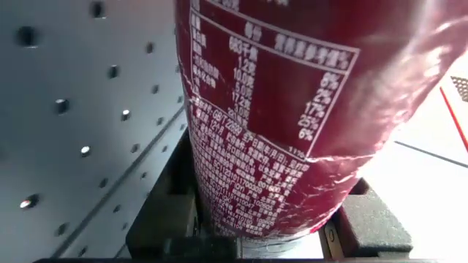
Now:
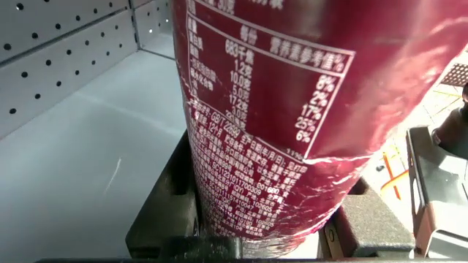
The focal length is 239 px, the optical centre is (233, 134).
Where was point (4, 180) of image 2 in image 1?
out of view
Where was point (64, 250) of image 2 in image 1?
out of view
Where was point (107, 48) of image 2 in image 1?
hidden
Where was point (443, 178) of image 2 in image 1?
out of view
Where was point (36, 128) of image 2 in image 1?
hidden
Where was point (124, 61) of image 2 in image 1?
hidden
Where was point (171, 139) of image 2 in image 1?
hidden
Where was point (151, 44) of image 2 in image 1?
hidden
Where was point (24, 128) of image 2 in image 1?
hidden
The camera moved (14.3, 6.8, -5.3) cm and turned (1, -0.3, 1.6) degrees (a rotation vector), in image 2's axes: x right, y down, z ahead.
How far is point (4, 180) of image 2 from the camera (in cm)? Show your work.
Same point in image 1: out of view, so can't triangulate
Depth by eye: about 17.7 cm
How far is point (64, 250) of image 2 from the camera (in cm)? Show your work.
Same point in image 1: out of view, so can't triangulate
Depth by eye: about 15.1 cm
